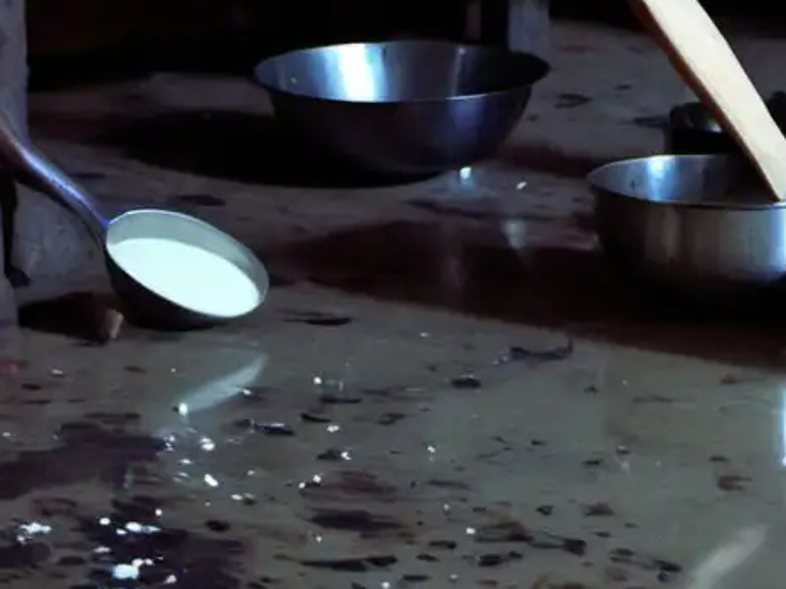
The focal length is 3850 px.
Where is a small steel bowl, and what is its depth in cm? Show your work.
Pixel: (403, 101)
Endpoints: (268, 96), (525, 103)
Apparent size = sqrt((525 - 268)**2 + (103 - 96)**2) = 257 px
True size ~ 19.3 cm
Depth = focal length * true size / apparent size = 3850 * 19.3 / 257 = 289.1 cm
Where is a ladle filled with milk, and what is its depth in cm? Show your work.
Pixel: (182, 270)
Endpoints: (103, 243), (266, 297)
Apparent size = sqrt((266 - 103)**2 + (297 - 243)**2) = 172 px
True size ~ 11.4 cm
Depth = focal length * true size / apparent size = 3850 * 11.4 / 172 = 255.2 cm
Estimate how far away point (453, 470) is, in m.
2.307
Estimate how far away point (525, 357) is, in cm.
251.4
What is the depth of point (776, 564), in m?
2.181
